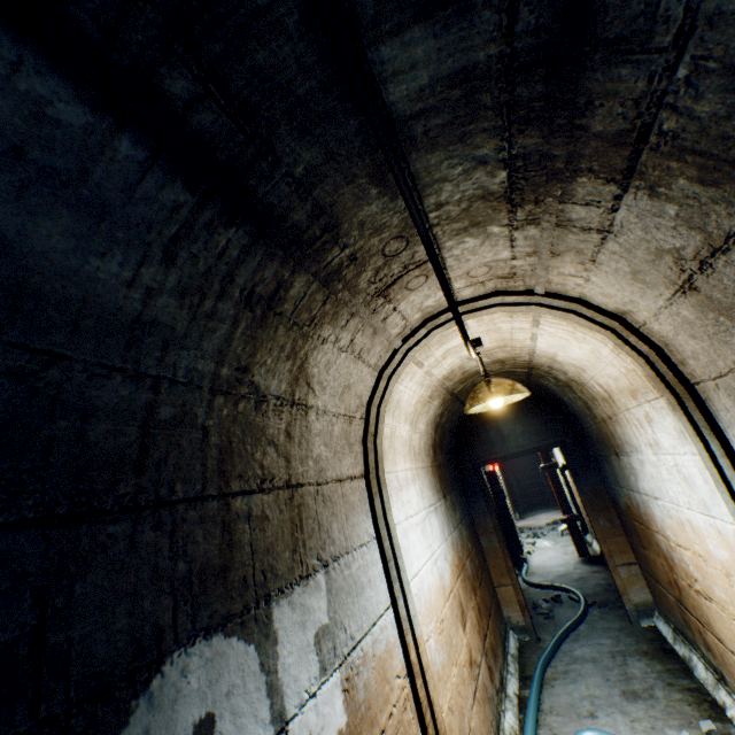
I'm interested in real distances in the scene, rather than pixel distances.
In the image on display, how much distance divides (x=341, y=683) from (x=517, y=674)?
3631mm

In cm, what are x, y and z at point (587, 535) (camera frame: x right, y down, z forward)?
(500, 382, 835)

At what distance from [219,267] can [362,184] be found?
0.51m

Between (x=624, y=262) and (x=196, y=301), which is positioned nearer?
(x=196, y=301)

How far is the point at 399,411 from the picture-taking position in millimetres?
2838

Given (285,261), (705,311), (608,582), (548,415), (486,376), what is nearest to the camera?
(285,261)

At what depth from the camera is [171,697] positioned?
82cm

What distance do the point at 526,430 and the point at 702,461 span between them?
11.4 feet

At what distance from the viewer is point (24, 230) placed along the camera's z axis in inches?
26.2

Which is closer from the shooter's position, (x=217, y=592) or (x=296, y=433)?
(x=217, y=592)

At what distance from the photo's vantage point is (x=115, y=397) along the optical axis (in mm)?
855

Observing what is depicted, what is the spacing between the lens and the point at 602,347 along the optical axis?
7.59 feet

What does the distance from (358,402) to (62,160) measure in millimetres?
1659

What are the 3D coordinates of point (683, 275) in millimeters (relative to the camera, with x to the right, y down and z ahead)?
(1096, -320, 1272)

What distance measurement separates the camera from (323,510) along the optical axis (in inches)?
64.4

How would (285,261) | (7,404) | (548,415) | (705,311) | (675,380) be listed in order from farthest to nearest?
(548,415)
(675,380)
(705,311)
(285,261)
(7,404)

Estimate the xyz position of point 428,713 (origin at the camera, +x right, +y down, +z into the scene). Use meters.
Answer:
(0.31, 1.73, 1.84)

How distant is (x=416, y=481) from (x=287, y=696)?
213 cm

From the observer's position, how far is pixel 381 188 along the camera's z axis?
1.20 metres

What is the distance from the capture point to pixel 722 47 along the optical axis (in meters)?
0.70

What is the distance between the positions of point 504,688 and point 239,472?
3.89 metres

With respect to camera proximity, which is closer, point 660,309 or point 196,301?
point 196,301

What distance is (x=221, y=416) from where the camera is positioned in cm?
116
